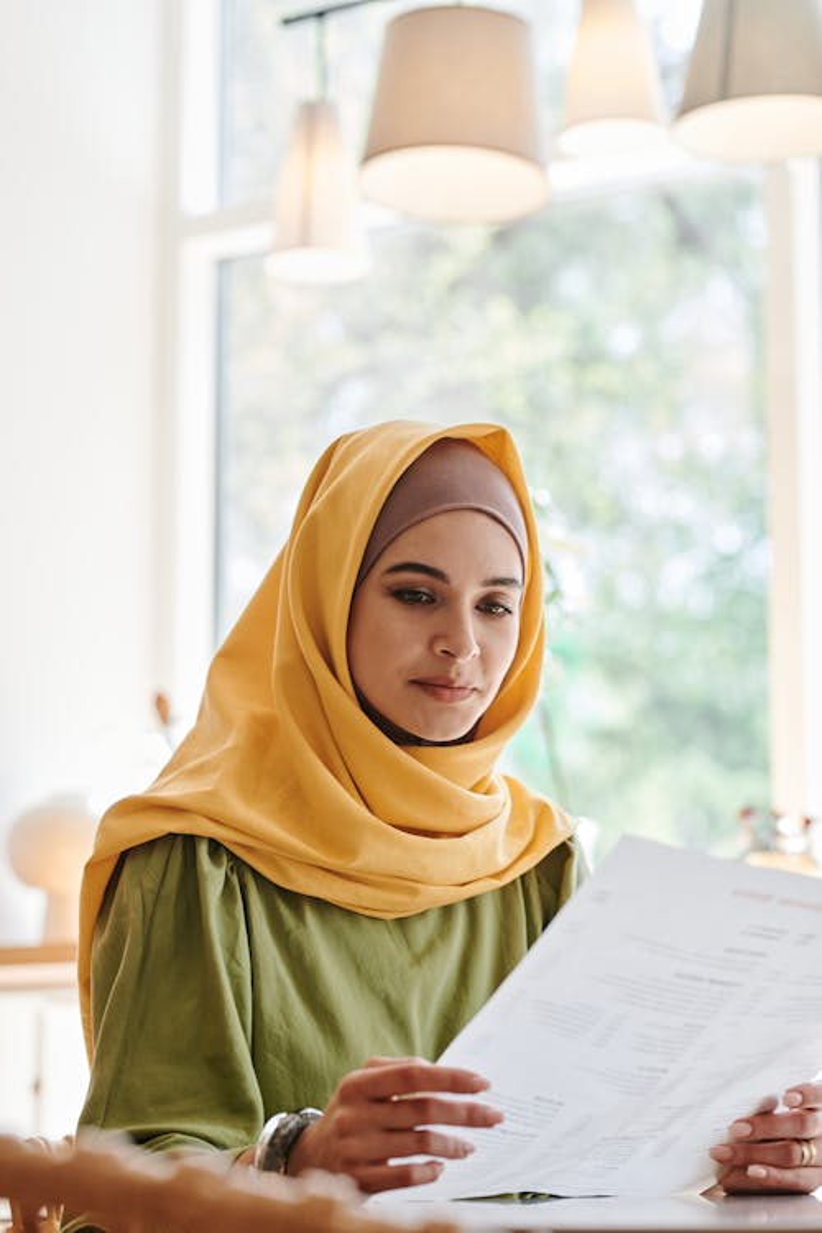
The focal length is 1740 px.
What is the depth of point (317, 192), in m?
2.887
